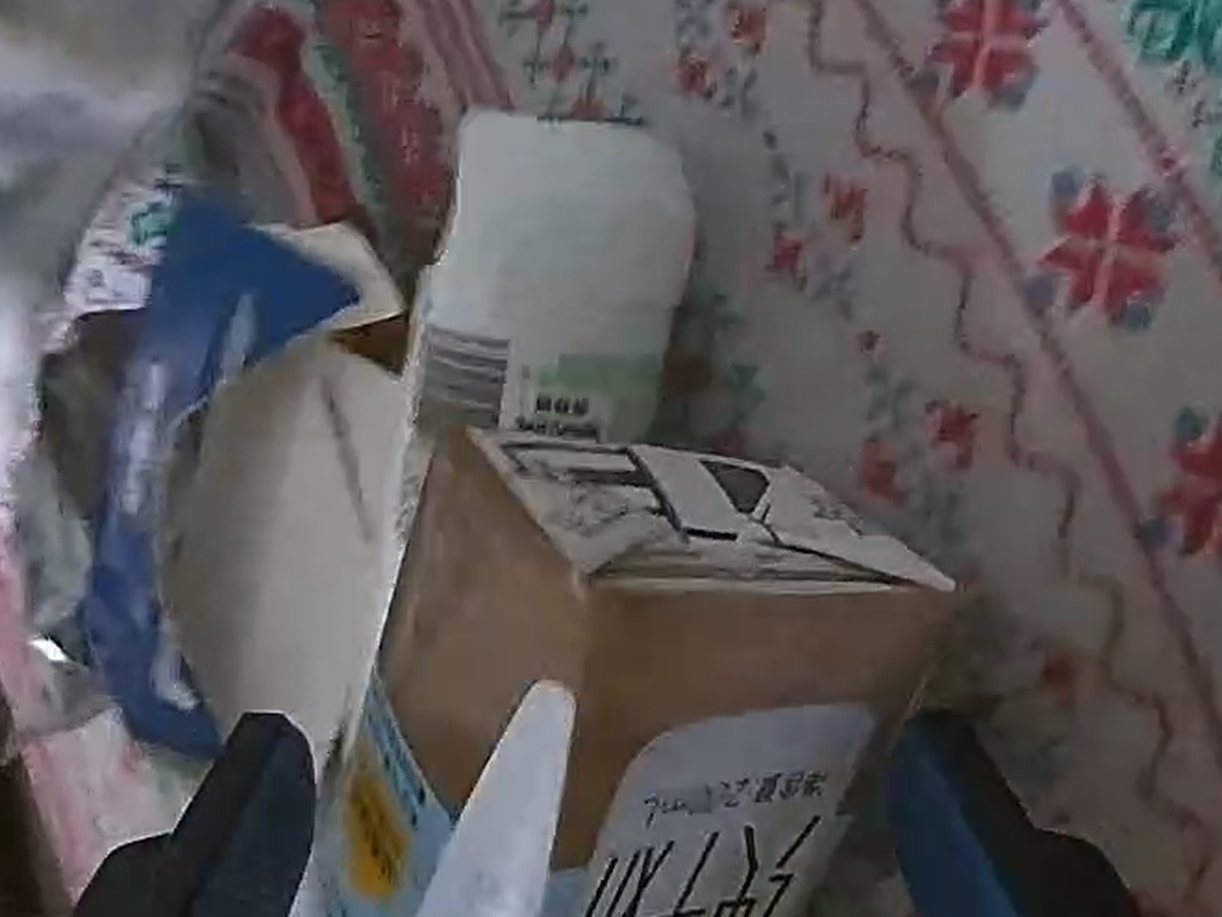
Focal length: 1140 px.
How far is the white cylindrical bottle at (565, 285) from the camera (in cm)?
13.3
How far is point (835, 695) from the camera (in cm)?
10.4
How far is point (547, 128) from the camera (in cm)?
13.0
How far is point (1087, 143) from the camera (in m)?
0.11
